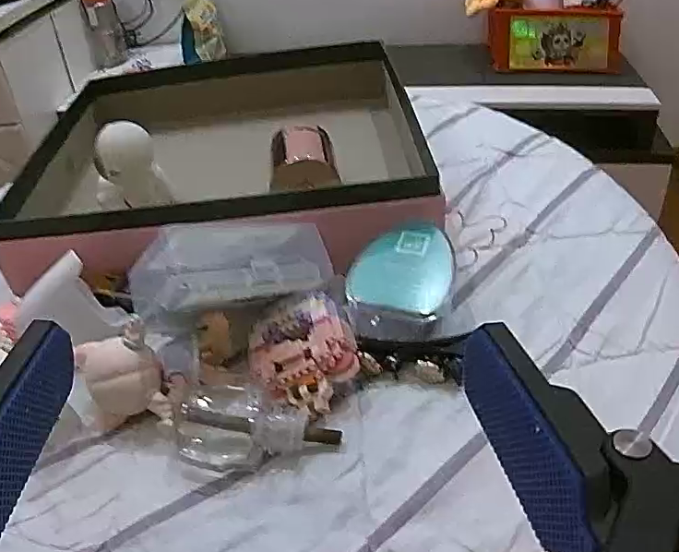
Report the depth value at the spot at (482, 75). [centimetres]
Roughly 126.8cm from the viewpoint.

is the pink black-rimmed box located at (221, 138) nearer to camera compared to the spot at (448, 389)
No

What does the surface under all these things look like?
It's a white, marble-patterned tabletop with grey streaks and a curved edge.

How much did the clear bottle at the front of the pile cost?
I can't tell its price from the photo.

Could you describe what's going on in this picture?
A cluttered table holds a large open box with a couple of items inside, and a jumble of small things sits in front of it, including a clear bottle, a clear plastic container and a shiny teal rounded object. Two blue-padded gripper jaws reach in from the left and right edges. Behind the table are some cabinets and a low unit with a red-framed object on top.

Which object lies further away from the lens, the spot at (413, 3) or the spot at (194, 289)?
The spot at (413, 3), it's more distant.

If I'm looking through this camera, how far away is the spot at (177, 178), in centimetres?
It's 43.0cm away.

